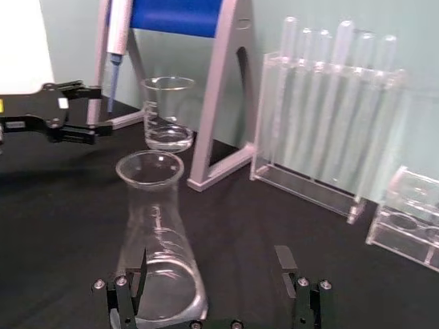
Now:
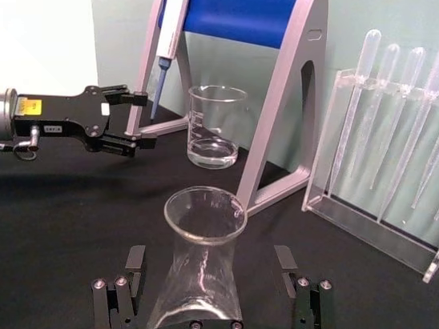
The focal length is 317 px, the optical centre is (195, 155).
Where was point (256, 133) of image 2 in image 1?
[203, 114]
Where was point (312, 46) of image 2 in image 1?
[242, 34]
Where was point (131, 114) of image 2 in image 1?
[90, 107]
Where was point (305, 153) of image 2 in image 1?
[250, 130]
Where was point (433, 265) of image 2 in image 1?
[354, 208]
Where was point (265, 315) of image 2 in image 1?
[220, 263]
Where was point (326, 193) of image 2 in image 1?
[270, 162]
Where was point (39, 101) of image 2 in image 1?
[0, 100]
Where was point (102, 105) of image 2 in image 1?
[60, 99]
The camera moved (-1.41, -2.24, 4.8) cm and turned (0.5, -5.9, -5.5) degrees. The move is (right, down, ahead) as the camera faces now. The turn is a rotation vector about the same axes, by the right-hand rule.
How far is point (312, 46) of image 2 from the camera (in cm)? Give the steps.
Match in image 1: (242, 34)
Lens distortion: small
Without the rotation = (242, 34) rotated by (-0.5, 5.9, 5.5) degrees = (287, 41)
Shift in x = 287 - 312 = -25 px
Pixels from centre = 287 - 195 = 92 px
Depth = (focal length * move right - pixels from centre * move ahead) / shift = (317 * (-1.41) - 92 * 4.8) / (-25) = (-446.97 - 441.6) / (-25) = -888.57 / (-25) = 35.5 cm
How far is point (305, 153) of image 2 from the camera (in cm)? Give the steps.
Match in image 1: (250, 130)
Lens distortion: small
Without the rotation = (250, 130) rotated by (-0.5, 5.9, 5.5) degrees = (286, 139)
Shift in x = 286 - 305 = -19 px
Pixels from centre = 286 - 195 = 91 px
Depth = (focal length * move right - pixels from centre * move ahead) / shift = (317 * (-1.41) - 91 * 4.8) / (-19) = (-446.97 - 436.8) / (-19) = -883.77 / (-19) = 46.5 cm
